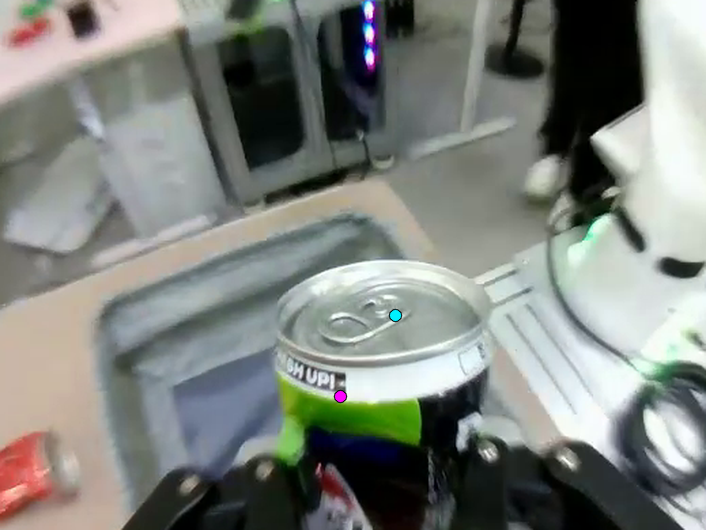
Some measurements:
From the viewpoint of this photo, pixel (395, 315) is 5 inches away.
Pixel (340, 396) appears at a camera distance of 4 inches.
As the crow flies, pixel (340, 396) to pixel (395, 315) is 1 inch.
